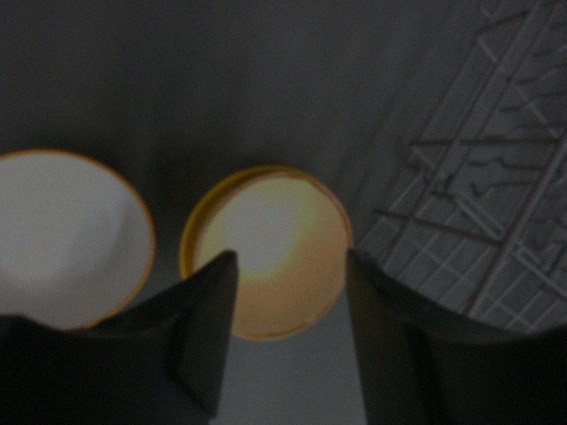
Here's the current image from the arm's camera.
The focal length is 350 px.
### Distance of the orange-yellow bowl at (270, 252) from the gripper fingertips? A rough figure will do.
About 0.13 meters

